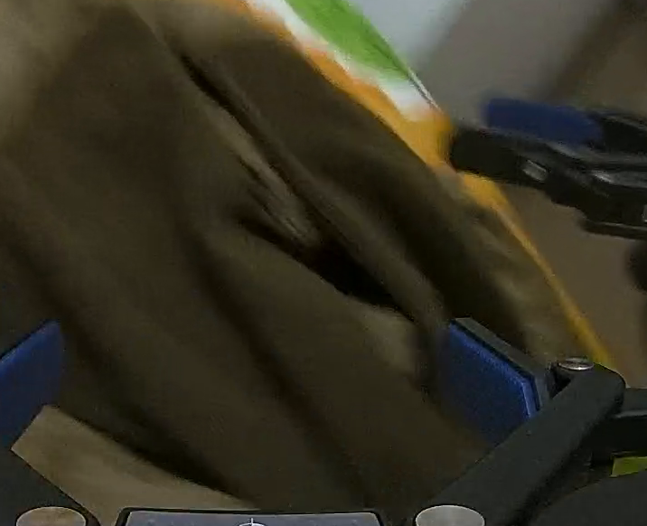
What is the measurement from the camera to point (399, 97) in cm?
44.6

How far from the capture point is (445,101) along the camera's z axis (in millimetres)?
1087

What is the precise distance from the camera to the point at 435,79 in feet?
3.274

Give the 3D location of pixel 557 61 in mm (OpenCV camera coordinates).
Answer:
(457, -373, 1221)

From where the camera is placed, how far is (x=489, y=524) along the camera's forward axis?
67mm

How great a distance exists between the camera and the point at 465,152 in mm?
231

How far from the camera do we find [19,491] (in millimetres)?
67

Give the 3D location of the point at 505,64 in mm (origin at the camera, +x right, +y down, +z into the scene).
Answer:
(314, -327, 1097)

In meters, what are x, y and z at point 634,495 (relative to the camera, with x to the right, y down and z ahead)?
(0.035, 0.027, 0.067)

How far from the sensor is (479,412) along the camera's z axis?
127 millimetres

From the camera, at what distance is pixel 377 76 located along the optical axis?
1.465 ft

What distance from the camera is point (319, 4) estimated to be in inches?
18.45
